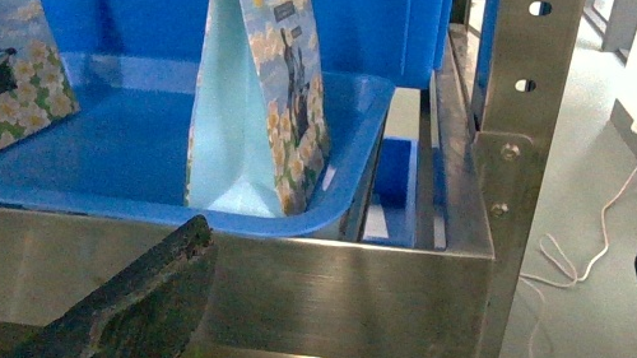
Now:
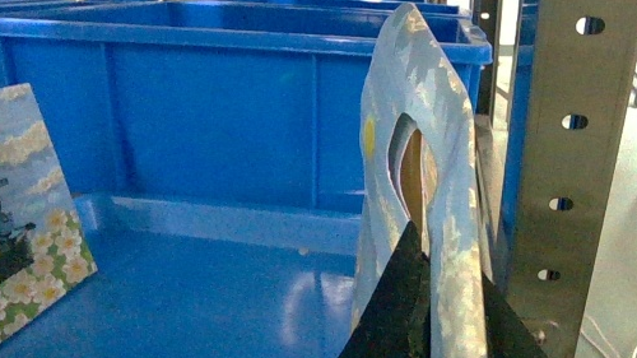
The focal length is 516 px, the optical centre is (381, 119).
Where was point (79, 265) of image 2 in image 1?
[62, 101]
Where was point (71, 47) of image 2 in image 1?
out of view
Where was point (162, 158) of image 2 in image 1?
[141, 15]
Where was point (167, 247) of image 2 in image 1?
[149, 100]
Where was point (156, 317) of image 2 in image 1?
[142, 145]
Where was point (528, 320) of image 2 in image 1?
[499, 137]
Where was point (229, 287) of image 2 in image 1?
hidden
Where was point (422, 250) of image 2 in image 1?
on the gripper
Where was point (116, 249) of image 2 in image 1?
[97, 99]
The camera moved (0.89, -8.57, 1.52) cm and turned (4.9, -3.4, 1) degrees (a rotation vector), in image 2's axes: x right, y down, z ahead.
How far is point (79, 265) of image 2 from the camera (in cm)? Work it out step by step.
Match in image 1: (62, 101)
Lens distortion: small
Corrected for the turn = (62, 101) rotated by (-4.9, 3.4, -1) degrees = (103, 150)
Shift in y = 150 − 265 = -115 px
Pixels from centre = 150 − 119 = 31 px
Depth = (focal length × move down − pixels from centre × move ahead) / shift = (516 × (-8.57) − 31 × 1.52) / (-115) = (-4422.12 − 47.12) / (-115) = -4469.24 / (-115) = 38.9 cm
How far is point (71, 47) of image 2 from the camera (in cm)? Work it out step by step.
Match in image 1: out of view, so can't triangulate
Depth ≈ 44.3 cm
